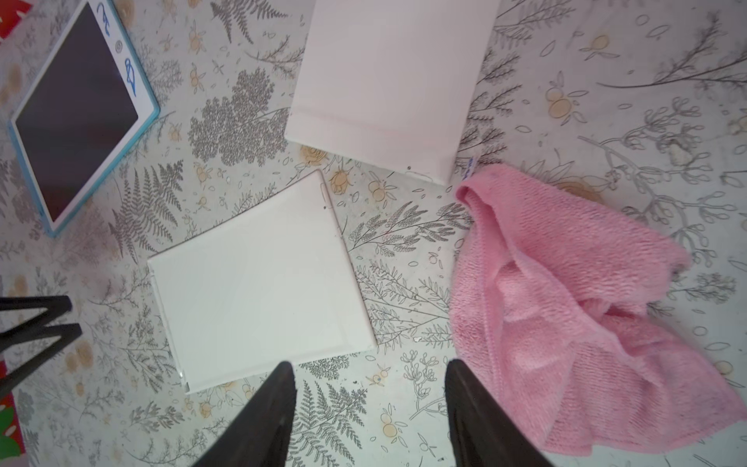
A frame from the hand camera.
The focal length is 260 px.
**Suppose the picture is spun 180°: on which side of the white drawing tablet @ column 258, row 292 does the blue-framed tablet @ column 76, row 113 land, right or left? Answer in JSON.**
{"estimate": "right"}

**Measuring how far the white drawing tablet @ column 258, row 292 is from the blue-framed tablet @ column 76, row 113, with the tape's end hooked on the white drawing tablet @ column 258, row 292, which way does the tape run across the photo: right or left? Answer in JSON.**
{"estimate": "left"}

